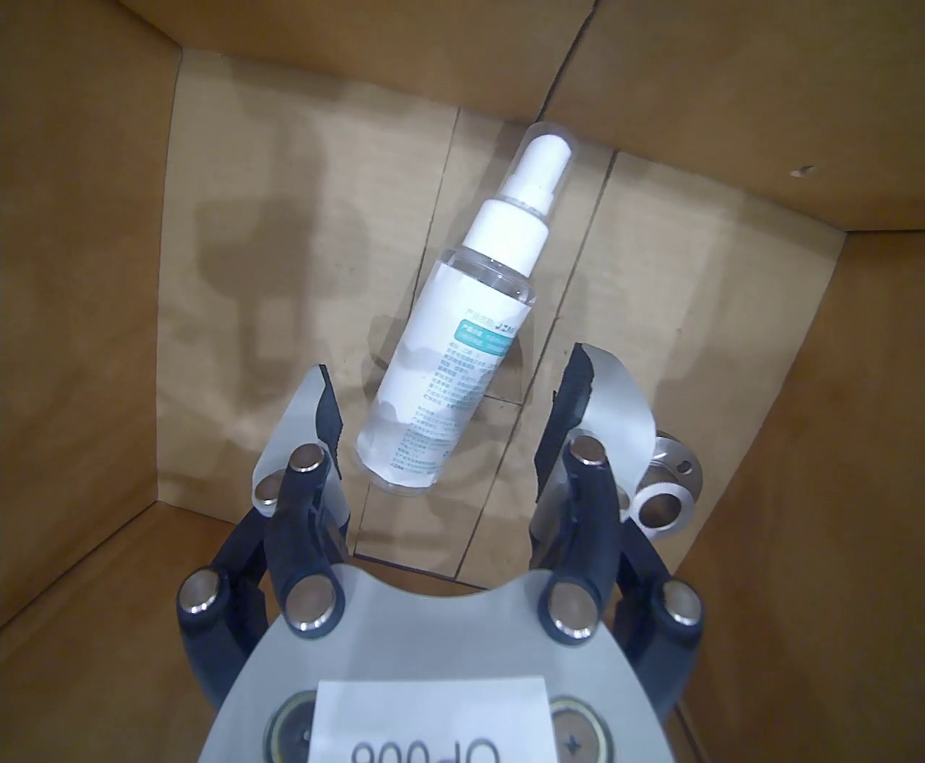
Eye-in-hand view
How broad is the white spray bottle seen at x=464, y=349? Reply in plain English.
The breadth of the white spray bottle seen at x=464, y=349 is about 1.4 inches.
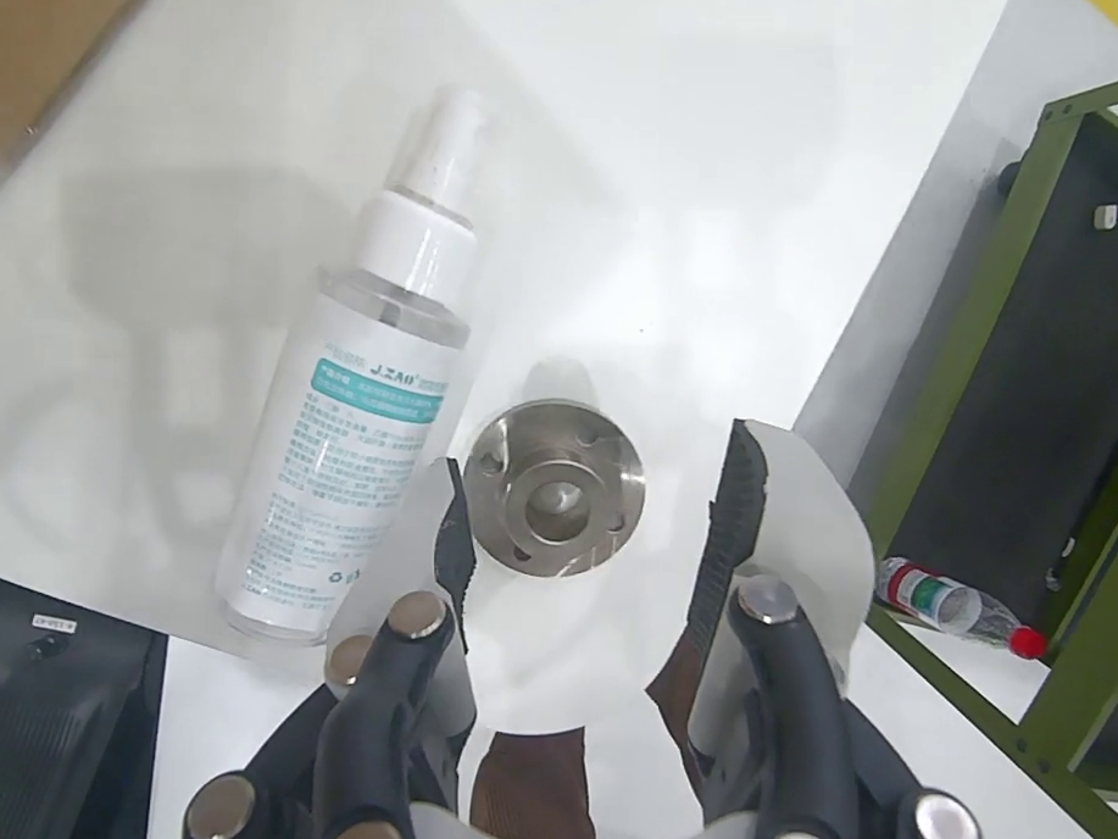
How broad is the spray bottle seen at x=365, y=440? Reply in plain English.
The breadth of the spray bottle seen at x=365, y=440 is about 1.5 inches.
